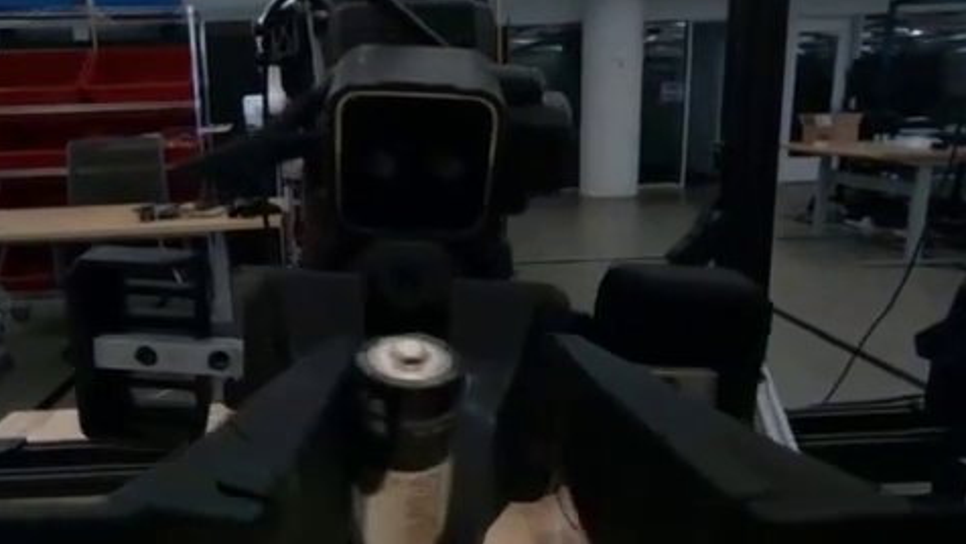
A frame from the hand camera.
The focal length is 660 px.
How broad is the black copper-topped battery in centimetres? Leave out the unit.
Answer: 1.4
Can you estimate how long the black copper-topped battery is in centimetres? Leave out the unit.
Answer: 2.1
